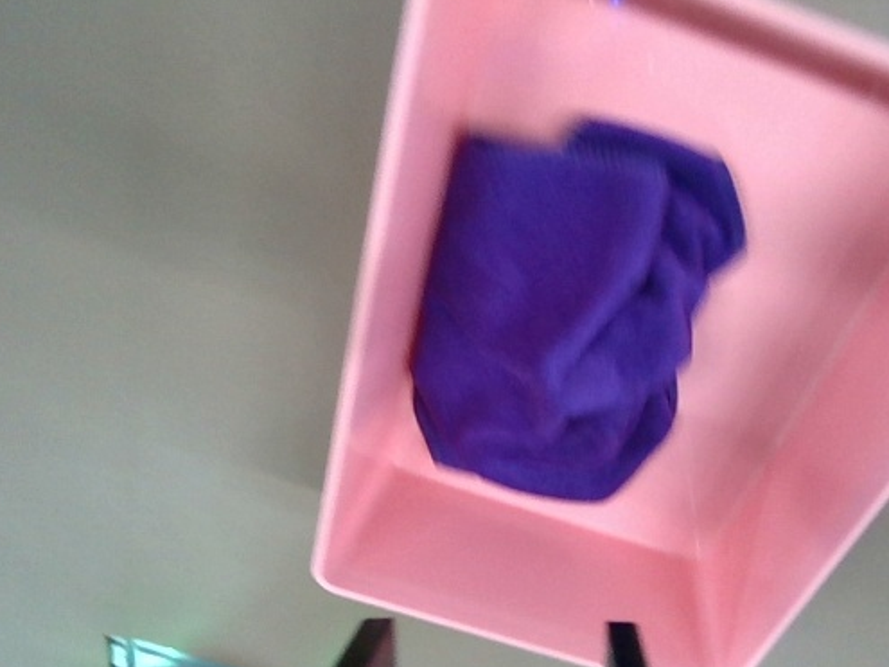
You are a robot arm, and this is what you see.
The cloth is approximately 142mm in width.
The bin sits 423mm from the camera.
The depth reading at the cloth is 358mm.
